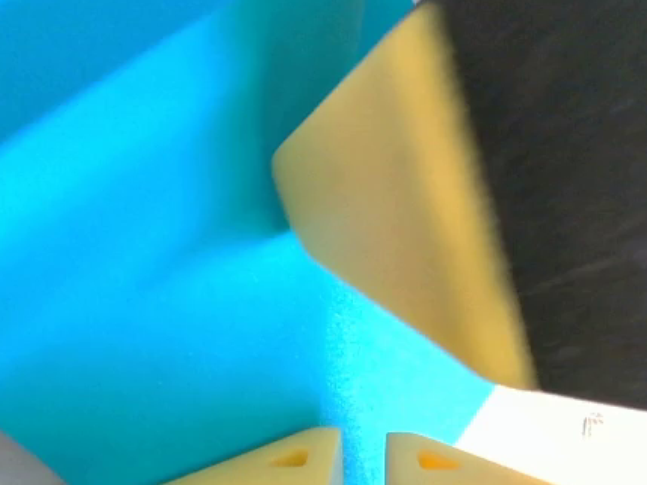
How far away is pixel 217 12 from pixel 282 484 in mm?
65

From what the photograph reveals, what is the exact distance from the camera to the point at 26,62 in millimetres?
73

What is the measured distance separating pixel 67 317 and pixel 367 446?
54 millimetres

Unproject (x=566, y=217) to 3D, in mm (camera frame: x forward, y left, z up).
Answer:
(46, -19, 2)

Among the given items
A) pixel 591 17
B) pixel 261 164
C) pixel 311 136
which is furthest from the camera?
pixel 261 164

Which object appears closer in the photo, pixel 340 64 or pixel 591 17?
pixel 591 17

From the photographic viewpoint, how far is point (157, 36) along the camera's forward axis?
8.2 cm

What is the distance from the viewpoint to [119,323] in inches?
3.09

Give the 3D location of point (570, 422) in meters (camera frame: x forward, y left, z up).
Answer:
(0.139, -0.060, -0.044)

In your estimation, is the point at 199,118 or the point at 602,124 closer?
the point at 602,124

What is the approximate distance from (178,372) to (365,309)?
3.4 centimetres

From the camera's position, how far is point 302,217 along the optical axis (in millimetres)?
83

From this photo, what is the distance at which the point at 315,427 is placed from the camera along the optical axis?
0.315ft

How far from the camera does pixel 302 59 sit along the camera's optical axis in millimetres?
95

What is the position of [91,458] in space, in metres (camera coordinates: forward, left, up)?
(0.076, 0.029, -0.027)

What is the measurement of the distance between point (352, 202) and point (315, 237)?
0.014 metres

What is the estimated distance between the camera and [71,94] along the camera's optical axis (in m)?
0.076

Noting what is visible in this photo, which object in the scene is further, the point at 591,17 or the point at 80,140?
the point at 80,140

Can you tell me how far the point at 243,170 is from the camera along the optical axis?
8.9cm

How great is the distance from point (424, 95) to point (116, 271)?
0.048 m

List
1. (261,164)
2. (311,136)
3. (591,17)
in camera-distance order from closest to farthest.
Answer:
1. (591,17)
2. (311,136)
3. (261,164)

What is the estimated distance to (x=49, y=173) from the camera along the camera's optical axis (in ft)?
0.242
